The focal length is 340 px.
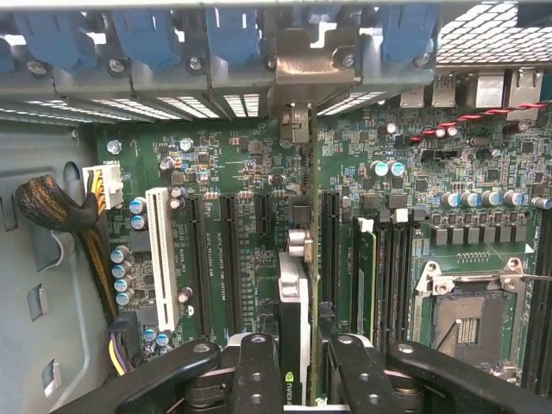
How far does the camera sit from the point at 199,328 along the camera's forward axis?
218 mm

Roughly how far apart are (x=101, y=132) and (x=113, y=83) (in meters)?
0.121

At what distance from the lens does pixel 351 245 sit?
0.215 metres

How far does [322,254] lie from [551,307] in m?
0.165

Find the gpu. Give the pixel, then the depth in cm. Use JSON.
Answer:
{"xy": [294, 289], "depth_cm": 13.2}

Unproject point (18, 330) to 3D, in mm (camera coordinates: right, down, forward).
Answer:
(-107, 50, 140)

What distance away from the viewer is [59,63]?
0.262ft

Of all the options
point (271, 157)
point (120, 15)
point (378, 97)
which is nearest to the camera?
point (120, 15)

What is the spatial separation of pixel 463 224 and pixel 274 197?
122mm

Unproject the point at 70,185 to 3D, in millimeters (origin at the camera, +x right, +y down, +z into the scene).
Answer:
(-112, -14, 184)

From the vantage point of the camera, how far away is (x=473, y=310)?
226 mm

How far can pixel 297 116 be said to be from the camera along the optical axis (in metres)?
0.130

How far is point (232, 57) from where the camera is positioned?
0.083 meters

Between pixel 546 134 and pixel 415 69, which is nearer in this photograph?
pixel 415 69

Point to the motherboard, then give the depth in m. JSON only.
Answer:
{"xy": [234, 172], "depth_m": 0.204}

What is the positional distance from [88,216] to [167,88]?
0.288ft

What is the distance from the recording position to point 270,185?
206mm

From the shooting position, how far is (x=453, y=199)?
206 mm

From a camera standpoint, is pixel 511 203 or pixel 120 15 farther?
pixel 511 203
